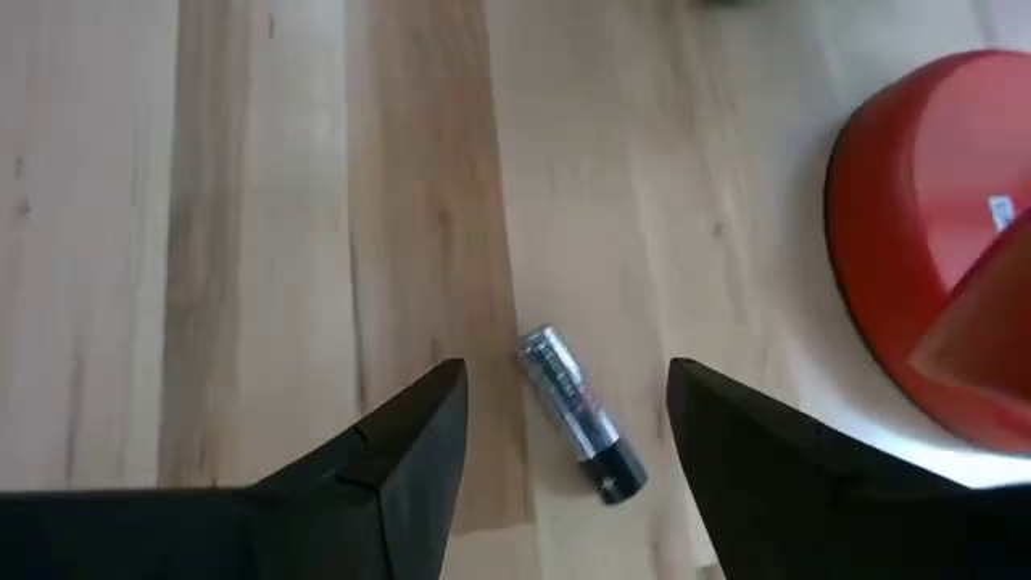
Input: Suppose a tracker confused the two and placed the red desk lamp at the silver-and-black battery at pixel [606, 458]'s location. In the image, is its error toward the left or right?
[A] right
[B] left
Output: [B]
Input: Suppose a haze effect is added that grows stronger toward the top of the picture; which of the red desk lamp or the silver-and-black battery at pixel [606, 458] looks hazier?
[A] the silver-and-black battery
[B] the red desk lamp
Output: [B]
Input: In this photo, which edge of the silver-and-black battery at pixel [606, 458] faces toward the red desk lamp: left or right?
[A] left
[B] right
Output: [B]
Input: If the photo were flipped upside down, which of the red desk lamp or the silver-and-black battery at pixel [606, 458] would end up nearer the top edge?
[A] the red desk lamp
[B] the silver-and-black battery
Output: [B]
